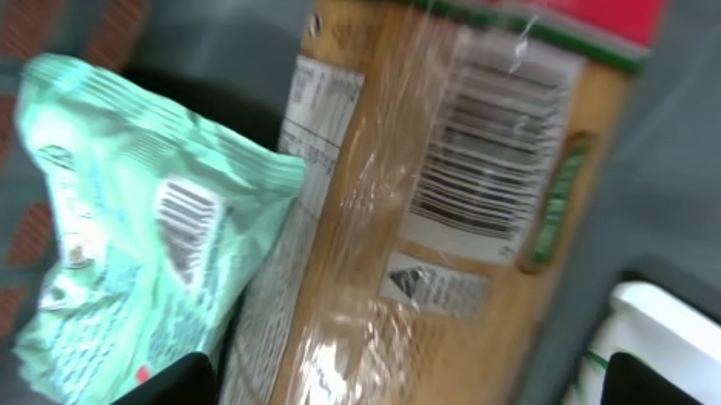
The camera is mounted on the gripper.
1. depth check: pixel (x=130, y=119) beyond pixel (x=154, y=381)? Yes or no?
yes
2. How long would a straight line from pixel (x=399, y=277) to pixel (x=162, y=281) be?
0.072 metres
3. What's nearer the camera in this picture, pixel (x=683, y=53) or pixel (x=162, y=281)?
pixel (x=683, y=53)
4. How far do you reckon pixel (x=657, y=46) is from pixel (x=130, y=119)?
0.136 metres
5. Need depth of pixel (x=399, y=277) from the camera.
0.107 metres
